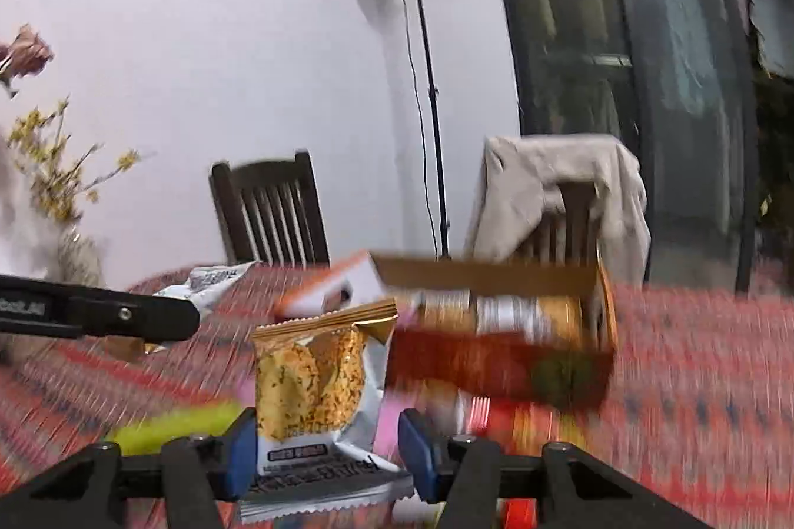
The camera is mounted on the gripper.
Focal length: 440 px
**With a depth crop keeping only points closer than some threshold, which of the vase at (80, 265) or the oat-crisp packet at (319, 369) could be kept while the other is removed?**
the oat-crisp packet

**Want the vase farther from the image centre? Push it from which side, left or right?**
right

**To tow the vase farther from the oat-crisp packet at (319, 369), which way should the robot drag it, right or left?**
left

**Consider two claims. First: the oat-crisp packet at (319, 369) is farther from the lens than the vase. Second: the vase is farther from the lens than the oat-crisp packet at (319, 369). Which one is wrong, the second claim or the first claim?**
the first claim

